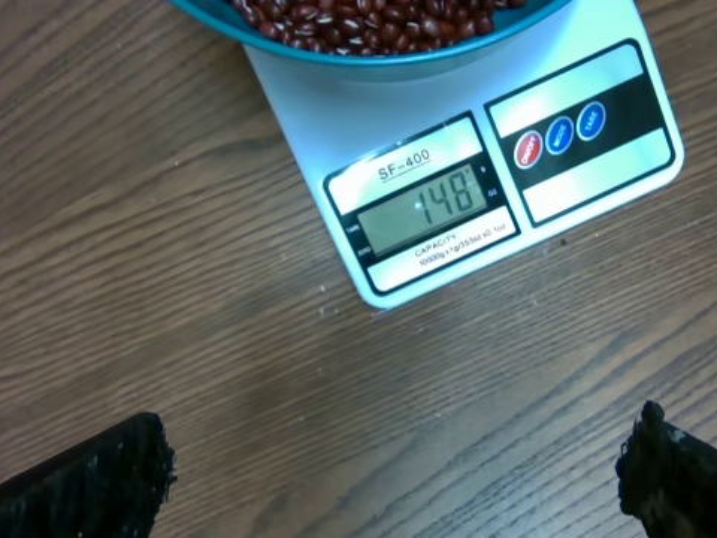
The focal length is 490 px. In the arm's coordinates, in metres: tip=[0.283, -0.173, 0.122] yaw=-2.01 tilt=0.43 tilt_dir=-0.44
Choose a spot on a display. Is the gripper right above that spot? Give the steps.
Display: at (427, 202)
Spot straight below the gripper: (405, 336)
Gap right in the picture ≈ 0.010 m
Gap up in the picture ≈ 0.060 m
Picture right, in the arm's axes = (cos(yaw), sin(yaw)) = (cos(-2.01), sin(-2.01)) = (-0.425, -0.905)
Picture up, in the arm's axes = (-sin(yaw), cos(yaw)) = (0.905, -0.425)
Move = gap right * picture right + gap up * picture up = 0.010 * (-0.425, -0.905) + 0.060 * (0.905, -0.425) = (0.050, -0.035) m
Target = tip + move = (0.283, -0.173) + (0.050, -0.035) = (0.333, -0.208) m
Distance to move = sqrt(0.050^2 + (-0.035)^2) = 0.061 m
Lined up (within 0.02 m)? 0.061 >= 0.02, so no
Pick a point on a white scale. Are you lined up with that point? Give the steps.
White scale: at (583, 178)
Spot straight below the gripper: (405, 336)
Gap right in the picture ≈ 0.076 m
Gap up in the picture ≈ 0.071 m
Picture right, in the arm's axes = (cos(yaw), sin(yaw)) = (cos(-2.01), sin(-2.01)) = (-0.425, -0.905)
Picture up, in the arm's axes = (-sin(yaw), cos(yaw)) = (0.905, -0.425)
Move = gap right * picture right + gap up * picture up = 0.076 * (-0.425, -0.905) + 0.071 * (0.905, -0.425) = (0.032, -0.099) m
Target = tip + move = (0.283, -0.173) + (0.032, -0.099) = (0.315, -0.272) m
Distance to move = sqrt(0.032^2 + (-0.099)^2) = 0.104 m
Lined up (within 0.02 m)? 0.104 >= 0.02, so no
